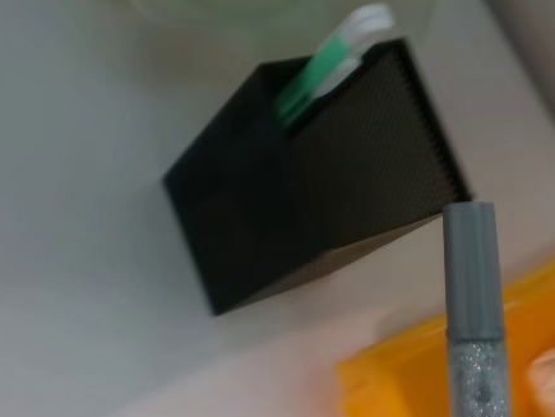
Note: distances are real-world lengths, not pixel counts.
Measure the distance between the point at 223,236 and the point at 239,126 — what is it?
0.058 meters

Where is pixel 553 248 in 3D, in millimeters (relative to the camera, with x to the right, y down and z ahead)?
(163, 23, 455)

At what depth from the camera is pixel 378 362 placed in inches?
12.26

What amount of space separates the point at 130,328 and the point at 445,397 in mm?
160

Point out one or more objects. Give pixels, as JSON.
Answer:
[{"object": "pen holder", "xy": [310, 182]}]

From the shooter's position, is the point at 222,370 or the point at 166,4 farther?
the point at 166,4

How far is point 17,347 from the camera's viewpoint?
313 millimetres

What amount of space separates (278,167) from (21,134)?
0.422 ft

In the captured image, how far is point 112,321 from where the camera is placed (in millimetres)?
332

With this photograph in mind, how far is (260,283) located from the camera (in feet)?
1.043

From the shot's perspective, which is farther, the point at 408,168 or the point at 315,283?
the point at 315,283

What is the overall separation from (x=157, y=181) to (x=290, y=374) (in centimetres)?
10.9

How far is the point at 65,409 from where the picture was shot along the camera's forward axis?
313mm

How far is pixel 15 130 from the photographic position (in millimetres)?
341

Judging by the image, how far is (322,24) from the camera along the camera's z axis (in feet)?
1.403

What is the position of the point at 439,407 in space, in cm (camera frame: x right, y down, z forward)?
(8.0, 9.8, 38.1)

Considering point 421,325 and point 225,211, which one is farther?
point 421,325

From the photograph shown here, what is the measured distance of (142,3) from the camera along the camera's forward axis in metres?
0.388
